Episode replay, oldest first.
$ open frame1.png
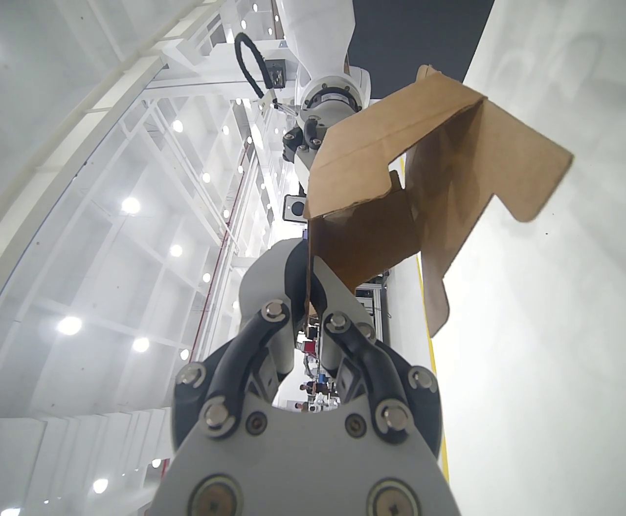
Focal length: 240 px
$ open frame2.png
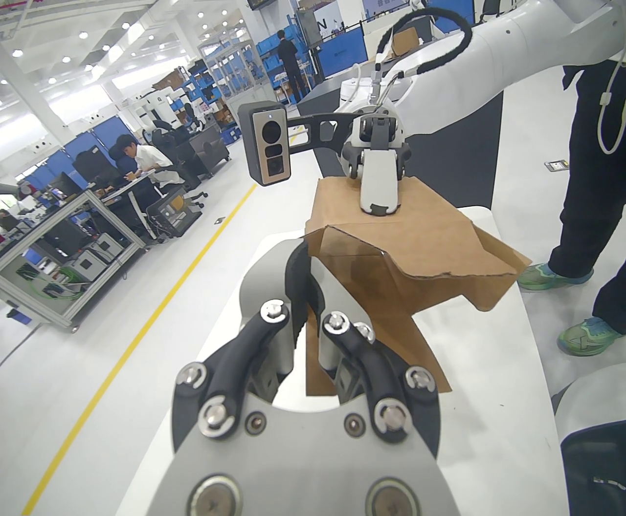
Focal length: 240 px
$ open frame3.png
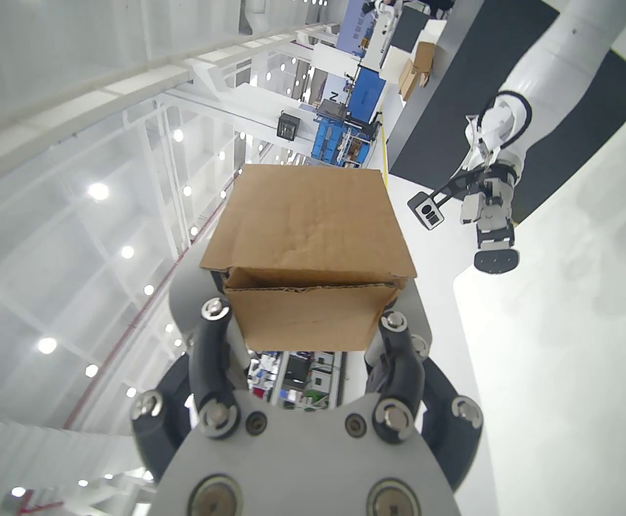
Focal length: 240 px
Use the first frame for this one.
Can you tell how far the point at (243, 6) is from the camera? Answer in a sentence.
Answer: The point at (243, 6) has a depth from the camera of 4.89 meters.
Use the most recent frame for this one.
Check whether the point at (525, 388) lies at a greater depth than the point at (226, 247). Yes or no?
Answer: Yes.
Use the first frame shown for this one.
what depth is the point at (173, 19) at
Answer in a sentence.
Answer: The estimated depth of the point at (173, 19) from the camera is 4.18 meters.
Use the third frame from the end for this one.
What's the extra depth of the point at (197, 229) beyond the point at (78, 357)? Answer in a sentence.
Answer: How much farther the point at (197, 229) is than the point at (78, 357) from the camera: 1.94 meters.
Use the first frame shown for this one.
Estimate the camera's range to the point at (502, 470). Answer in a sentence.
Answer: The camera is separated from the point at (502, 470) by 0.28 meters.
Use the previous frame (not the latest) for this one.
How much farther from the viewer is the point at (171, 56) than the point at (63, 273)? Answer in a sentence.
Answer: With the point at (63, 273) set to zero depth, the point at (171, 56) sits at 3.01 meters.
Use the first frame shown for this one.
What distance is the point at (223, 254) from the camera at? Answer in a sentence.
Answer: The z-distance from the camera to the point at (223, 254) is 5.92 meters.
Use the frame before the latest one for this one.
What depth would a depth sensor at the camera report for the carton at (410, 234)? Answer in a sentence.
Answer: The depth of the carton at (410, 234) is 0.12 meters.
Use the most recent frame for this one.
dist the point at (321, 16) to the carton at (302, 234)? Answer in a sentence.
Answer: The distance separating the point at (321, 16) and the carton at (302, 234) is roughly 9.23 meters.
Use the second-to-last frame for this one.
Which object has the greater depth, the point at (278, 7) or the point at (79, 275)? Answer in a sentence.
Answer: Looking at the point at (278, 7) and the point at (79, 275), the one further back is the point at (278, 7).
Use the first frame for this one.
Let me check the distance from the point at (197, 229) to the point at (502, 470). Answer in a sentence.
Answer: The 3D distance between the point at (197, 229) and the point at (502, 470) comes to 5.98 meters.
